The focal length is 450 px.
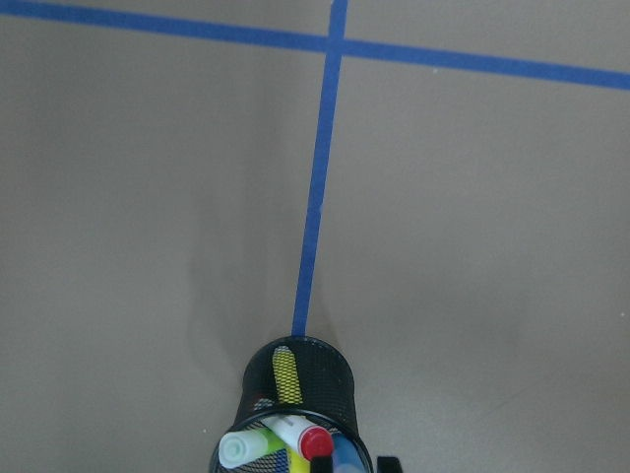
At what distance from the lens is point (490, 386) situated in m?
0.329

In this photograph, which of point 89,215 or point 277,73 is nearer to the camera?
point 277,73

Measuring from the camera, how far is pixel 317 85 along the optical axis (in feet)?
0.925

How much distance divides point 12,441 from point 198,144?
0.911ft

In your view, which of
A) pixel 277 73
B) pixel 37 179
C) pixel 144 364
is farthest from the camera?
pixel 144 364

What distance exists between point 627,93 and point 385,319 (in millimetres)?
208

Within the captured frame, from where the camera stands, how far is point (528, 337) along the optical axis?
320mm

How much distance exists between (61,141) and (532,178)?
1.002ft

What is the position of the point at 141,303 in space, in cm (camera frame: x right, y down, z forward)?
(-12.3, 4.8, 32.0)

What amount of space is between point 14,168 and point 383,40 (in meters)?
0.252

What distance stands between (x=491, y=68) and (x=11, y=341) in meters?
0.379

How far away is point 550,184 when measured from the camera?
293 millimetres

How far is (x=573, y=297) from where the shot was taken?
31.1 cm

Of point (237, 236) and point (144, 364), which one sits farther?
point (144, 364)

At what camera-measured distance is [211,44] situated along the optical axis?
27.8 cm

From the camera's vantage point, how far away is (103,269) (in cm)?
31.5

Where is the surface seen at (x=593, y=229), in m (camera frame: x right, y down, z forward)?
(0.183, -0.004, 0.299)

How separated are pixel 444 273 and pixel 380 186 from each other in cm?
7.5

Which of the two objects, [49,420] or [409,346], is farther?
[49,420]

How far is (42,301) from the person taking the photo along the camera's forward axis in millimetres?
322

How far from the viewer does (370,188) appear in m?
0.297

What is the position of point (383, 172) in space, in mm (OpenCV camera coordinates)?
(44, -40, 294)

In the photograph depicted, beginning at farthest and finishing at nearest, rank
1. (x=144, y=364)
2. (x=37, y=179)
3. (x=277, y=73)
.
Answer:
(x=144, y=364)
(x=37, y=179)
(x=277, y=73)
